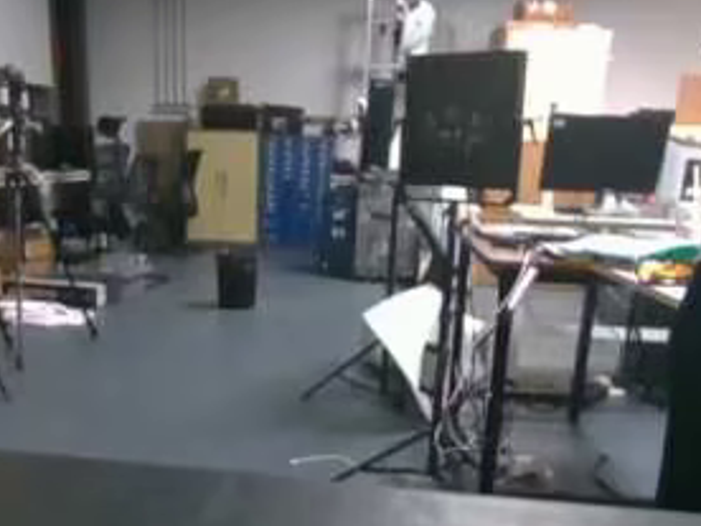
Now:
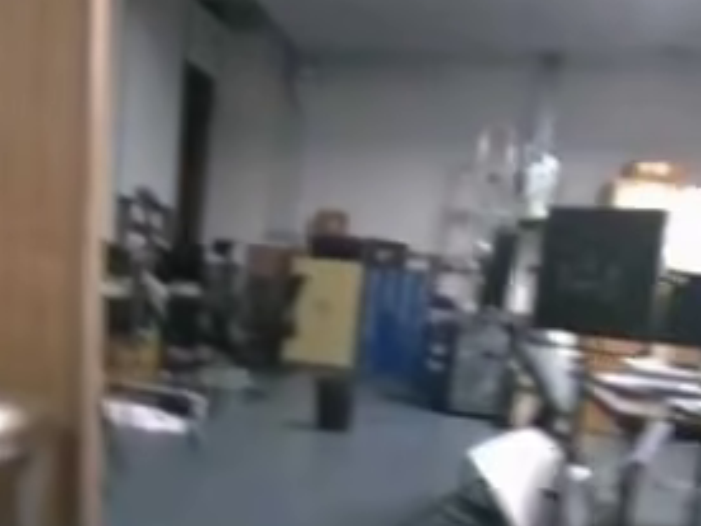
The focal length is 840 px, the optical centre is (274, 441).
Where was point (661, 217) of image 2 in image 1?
[521, 58]
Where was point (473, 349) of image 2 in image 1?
[368, 211]
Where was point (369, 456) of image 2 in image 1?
[273, 330]
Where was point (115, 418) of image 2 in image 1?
[12, 316]
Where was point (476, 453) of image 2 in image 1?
[369, 316]
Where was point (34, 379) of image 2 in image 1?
out of view
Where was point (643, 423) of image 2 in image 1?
[518, 269]
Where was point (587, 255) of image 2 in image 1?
[450, 103]
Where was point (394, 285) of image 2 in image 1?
[293, 153]
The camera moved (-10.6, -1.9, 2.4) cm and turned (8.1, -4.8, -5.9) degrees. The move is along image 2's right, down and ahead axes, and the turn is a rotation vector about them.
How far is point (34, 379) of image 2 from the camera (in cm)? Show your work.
Match in image 1: out of view, so can't triangulate
Estimated depth ≈ 159.5 cm
